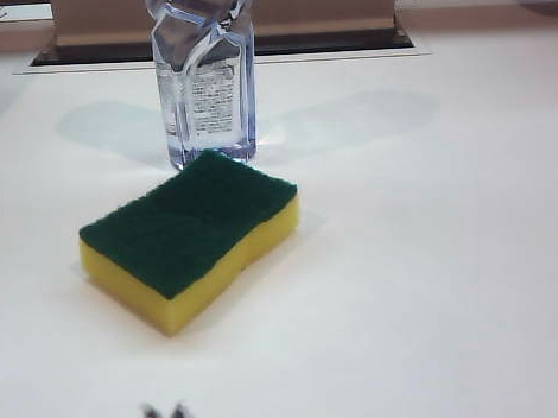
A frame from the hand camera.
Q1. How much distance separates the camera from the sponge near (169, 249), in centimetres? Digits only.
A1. 26.7

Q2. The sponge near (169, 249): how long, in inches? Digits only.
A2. 4.2

